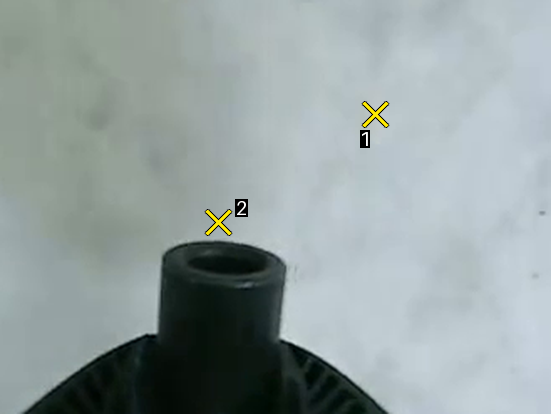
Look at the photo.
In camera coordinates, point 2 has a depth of 145 mm.
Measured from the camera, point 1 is 143 mm away.
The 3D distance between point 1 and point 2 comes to 36 mm.
